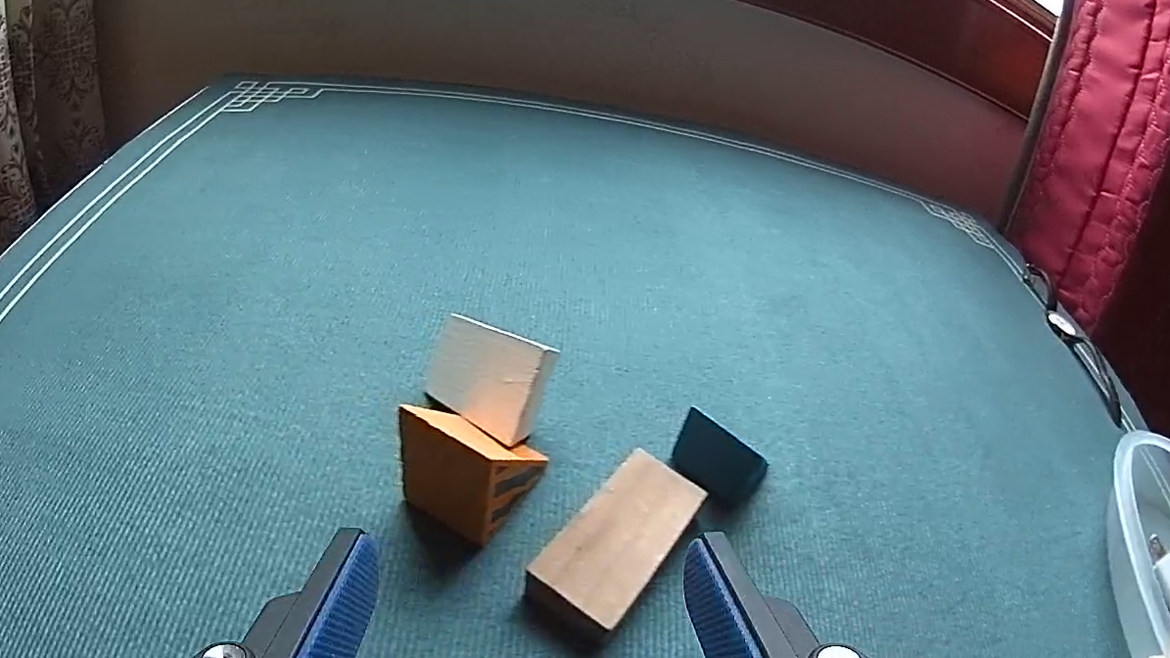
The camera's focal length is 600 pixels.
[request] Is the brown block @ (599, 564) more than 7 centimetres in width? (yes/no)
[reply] No
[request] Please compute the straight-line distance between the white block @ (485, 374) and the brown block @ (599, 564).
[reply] Somewhere around 6.5 centimetres.
